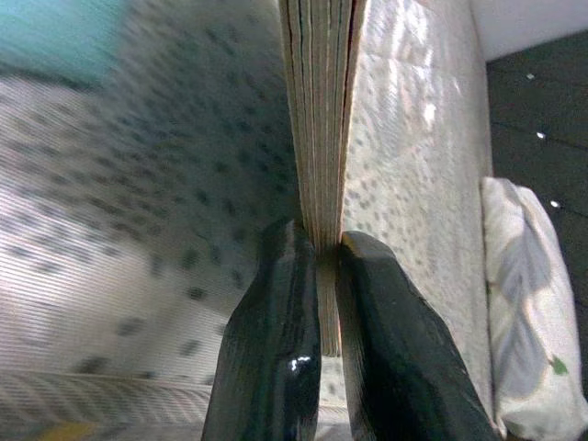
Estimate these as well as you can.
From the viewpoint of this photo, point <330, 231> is 9.3 cm away.
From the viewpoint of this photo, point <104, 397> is 9.4 cm away.
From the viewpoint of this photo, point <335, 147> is 8.1 cm away.
